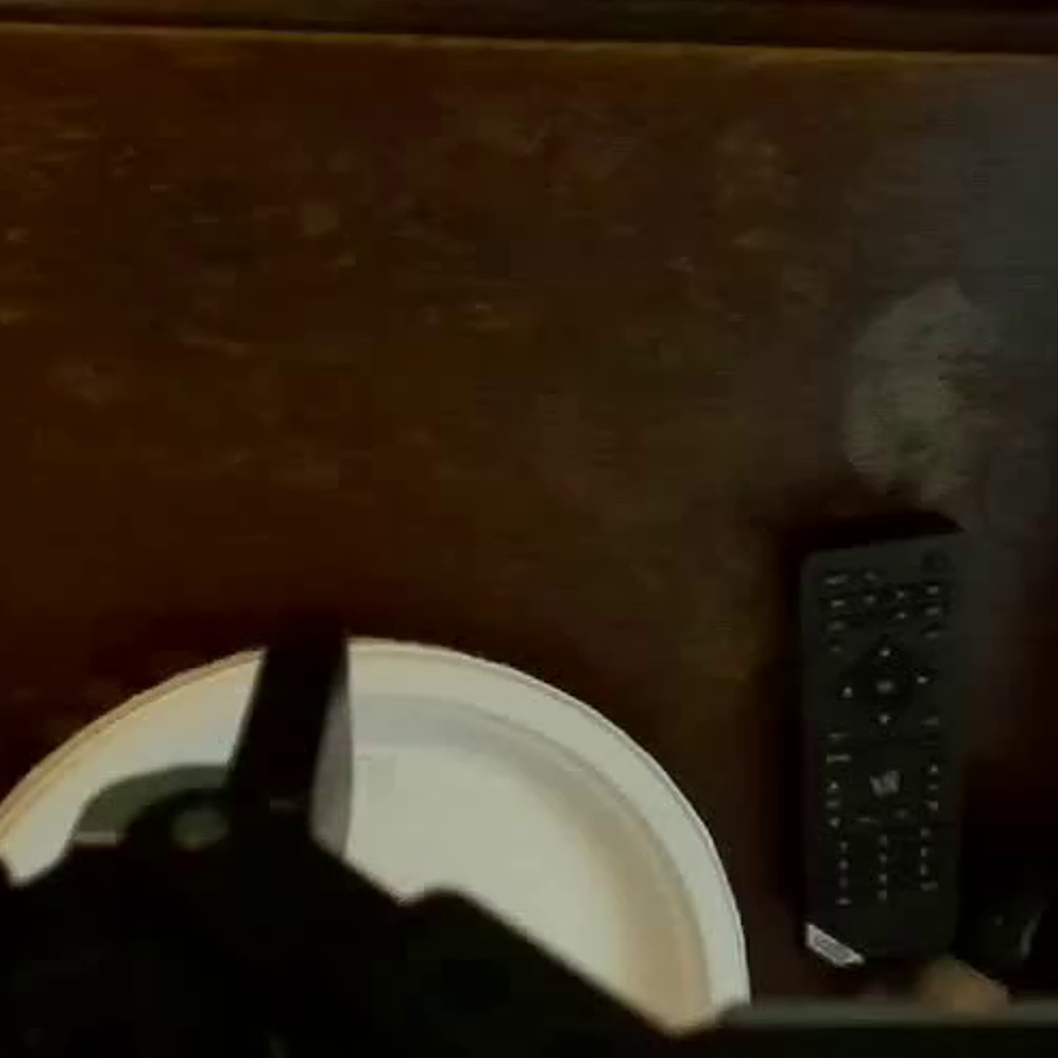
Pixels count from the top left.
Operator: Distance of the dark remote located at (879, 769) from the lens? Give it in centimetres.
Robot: 50.0
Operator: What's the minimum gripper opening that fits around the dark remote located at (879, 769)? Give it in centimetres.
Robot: 4.7
